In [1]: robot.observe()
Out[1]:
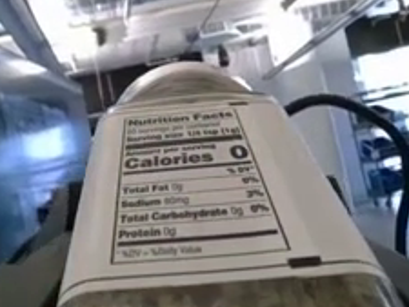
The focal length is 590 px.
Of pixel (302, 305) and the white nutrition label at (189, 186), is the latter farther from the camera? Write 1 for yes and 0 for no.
1
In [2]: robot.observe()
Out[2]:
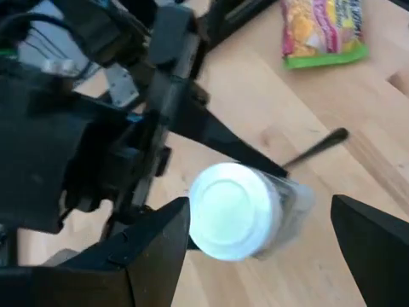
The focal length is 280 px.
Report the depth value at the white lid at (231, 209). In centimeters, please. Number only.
12.4
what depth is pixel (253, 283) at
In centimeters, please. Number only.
30.3
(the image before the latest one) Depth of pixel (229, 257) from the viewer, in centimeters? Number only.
7.8
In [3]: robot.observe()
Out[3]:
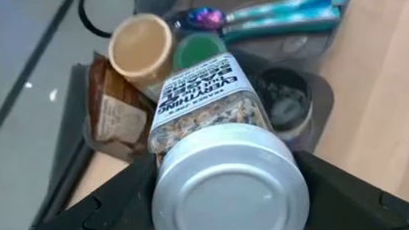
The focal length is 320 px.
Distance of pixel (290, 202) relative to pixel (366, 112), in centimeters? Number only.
27.5
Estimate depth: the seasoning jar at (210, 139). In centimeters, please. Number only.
8.3
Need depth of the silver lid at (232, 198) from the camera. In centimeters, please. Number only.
8.3
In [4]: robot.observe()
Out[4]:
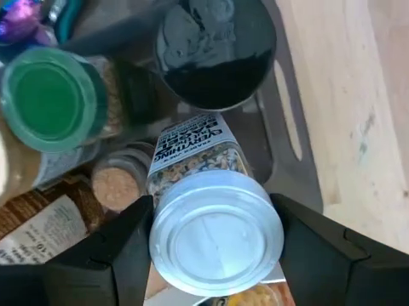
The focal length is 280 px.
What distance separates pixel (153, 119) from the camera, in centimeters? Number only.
21.7
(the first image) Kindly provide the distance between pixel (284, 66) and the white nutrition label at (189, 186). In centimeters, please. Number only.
583.9
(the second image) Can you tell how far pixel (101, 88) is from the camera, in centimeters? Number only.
57.2
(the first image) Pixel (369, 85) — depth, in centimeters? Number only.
576.0
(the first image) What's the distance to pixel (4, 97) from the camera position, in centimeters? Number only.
94.0
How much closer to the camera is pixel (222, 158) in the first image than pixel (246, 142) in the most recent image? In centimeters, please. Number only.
12.0
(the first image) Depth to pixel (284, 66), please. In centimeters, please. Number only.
582.0
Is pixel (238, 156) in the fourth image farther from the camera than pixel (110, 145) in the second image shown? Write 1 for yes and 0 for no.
0
